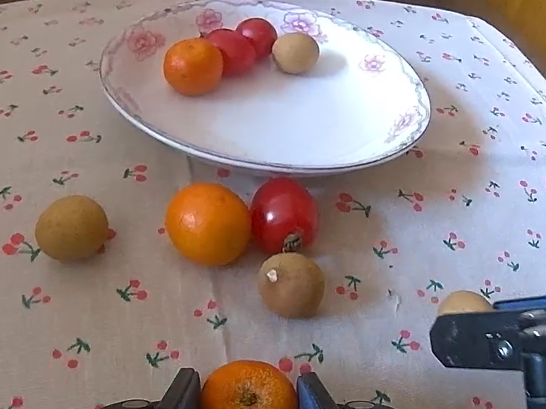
Is the red tomato at 285,214 more than 50mm wide from edge to edge? (Y/N)
N

In the camera's frame, what displacement brings the longan at 71,228 to where the small orange at 248,406 is? Give left/right, up/down and forward/back.
right 71mm, then down 58mm, then back 42mm

Is the flowered white plate at 316,139 a place that the small orange at 248,406 reaches by moving closer to the camera or farther from the camera?
farther

To bring the longan to the flowered white plate at 316,139, should the robot move it toward the left or the right side of the image?
right

Pretend the robot grabs the red tomato at 285,214 and brings it to the longan. Does the gripper carry it left or right in the frame?
left

